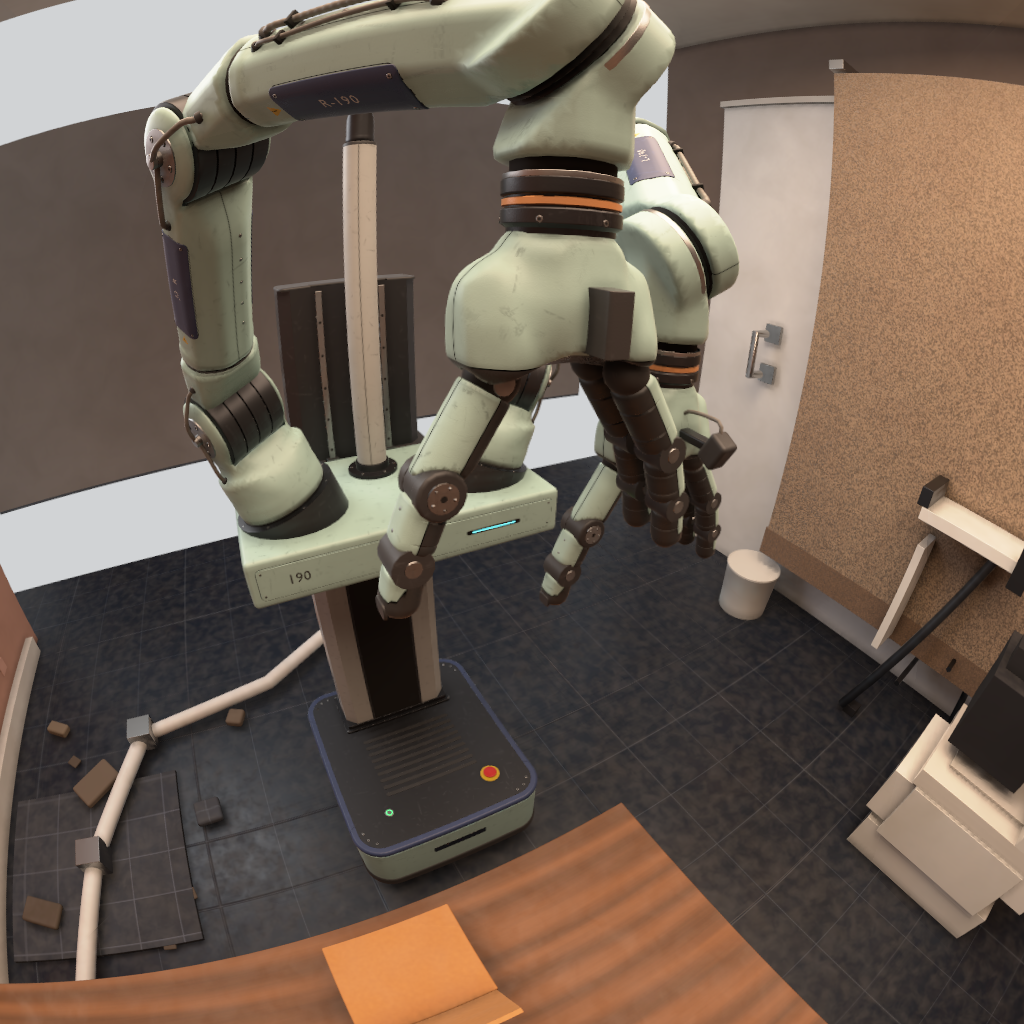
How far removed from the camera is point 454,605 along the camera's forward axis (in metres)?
2.19

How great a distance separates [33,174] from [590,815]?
4563 mm

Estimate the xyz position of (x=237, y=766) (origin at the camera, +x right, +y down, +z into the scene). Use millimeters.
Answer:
(-878, 814, 1401)

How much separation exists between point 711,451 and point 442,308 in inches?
155.22

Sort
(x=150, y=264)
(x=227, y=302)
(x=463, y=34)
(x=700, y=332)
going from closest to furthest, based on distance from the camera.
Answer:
1. (x=463, y=34)
2. (x=700, y=332)
3. (x=227, y=302)
4. (x=150, y=264)

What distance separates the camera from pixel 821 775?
1.40 meters

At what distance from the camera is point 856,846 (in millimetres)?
1139

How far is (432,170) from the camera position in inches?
131.80

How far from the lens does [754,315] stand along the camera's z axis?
2066 millimetres

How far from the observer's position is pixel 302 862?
3.784 feet

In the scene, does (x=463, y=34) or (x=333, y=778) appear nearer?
(x=463, y=34)

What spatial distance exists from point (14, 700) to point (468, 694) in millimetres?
1818

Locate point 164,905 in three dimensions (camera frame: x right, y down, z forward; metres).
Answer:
(-0.937, 1.061, 0.926)

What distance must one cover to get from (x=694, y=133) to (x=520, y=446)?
7.580 ft

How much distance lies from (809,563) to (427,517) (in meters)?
2.04

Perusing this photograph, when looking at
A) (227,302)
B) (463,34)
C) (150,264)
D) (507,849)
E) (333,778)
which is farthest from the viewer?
(150,264)

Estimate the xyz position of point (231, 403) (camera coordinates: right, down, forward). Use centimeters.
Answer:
(-36.7, -14.2, 61.6)

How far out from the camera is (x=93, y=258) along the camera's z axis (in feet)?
7.99

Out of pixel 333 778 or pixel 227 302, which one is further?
pixel 333 778

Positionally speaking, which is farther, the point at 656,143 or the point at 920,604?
the point at 920,604

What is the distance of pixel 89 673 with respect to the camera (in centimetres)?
161.9

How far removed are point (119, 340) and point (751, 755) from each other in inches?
164.96

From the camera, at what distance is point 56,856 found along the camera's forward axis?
0.93m
